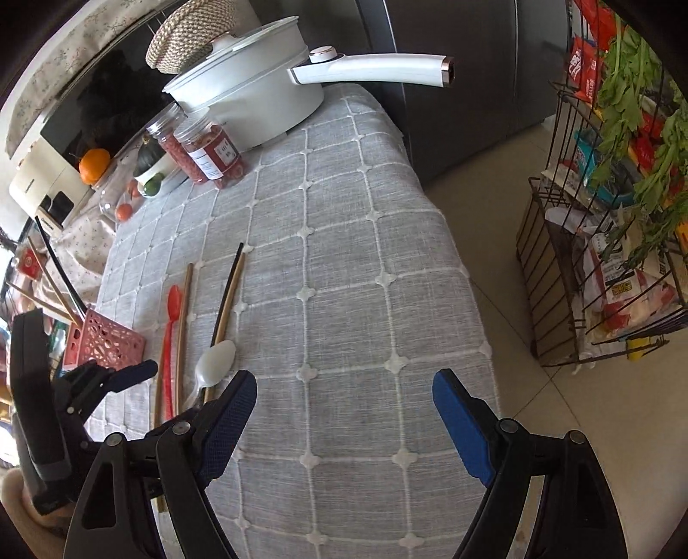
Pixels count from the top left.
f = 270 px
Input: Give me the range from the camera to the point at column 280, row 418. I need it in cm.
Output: 19.9 cm.
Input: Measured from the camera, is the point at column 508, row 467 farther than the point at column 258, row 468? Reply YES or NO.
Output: NO.
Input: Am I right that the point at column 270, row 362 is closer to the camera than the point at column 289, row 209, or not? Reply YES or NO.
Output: YES.
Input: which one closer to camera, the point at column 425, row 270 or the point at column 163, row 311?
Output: The point at column 425, row 270.
